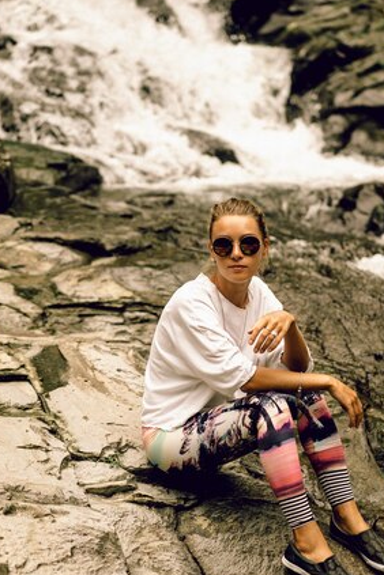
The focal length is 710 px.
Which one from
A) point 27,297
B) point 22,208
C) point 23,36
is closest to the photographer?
point 27,297

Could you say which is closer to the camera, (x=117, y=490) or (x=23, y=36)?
(x=117, y=490)

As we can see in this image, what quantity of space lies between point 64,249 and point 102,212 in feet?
5.27

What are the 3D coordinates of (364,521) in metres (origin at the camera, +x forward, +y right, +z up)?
(3.34, 0.82, -1.11)

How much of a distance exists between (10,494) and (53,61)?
11898mm

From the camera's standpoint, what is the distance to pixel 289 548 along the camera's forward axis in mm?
3125

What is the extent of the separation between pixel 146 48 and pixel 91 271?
1005cm

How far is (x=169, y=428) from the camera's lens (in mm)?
3460

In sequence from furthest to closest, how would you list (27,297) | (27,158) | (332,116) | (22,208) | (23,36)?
(23,36) > (332,116) > (27,158) > (22,208) > (27,297)

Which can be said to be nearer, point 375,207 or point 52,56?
point 375,207

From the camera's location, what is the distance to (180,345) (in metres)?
3.33

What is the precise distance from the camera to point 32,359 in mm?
4583

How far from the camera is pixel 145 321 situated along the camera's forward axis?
5612 millimetres

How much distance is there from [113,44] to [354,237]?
8.79 m

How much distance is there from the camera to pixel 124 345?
5.10m

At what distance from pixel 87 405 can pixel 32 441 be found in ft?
1.90

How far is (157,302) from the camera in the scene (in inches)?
236

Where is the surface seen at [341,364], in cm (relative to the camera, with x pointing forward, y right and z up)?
(541, 114, -59)

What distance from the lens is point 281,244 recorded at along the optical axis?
795 centimetres

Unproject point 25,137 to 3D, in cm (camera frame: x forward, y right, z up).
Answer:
(1175, -271, 244)

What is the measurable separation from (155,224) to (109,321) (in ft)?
9.33

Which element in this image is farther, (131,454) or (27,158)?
(27,158)

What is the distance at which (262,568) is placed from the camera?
3.18 meters
